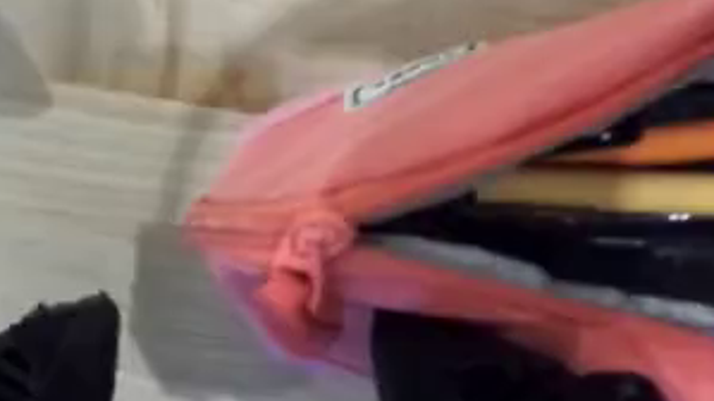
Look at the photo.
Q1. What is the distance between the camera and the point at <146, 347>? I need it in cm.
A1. 28 centimeters

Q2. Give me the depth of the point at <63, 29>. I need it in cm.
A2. 27 centimeters

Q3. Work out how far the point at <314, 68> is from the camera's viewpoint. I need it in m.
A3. 0.27 meters

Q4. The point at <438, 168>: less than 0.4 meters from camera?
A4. yes

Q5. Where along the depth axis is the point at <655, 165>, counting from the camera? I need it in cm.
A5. 25 centimeters

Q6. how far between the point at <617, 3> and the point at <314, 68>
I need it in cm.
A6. 9 centimeters

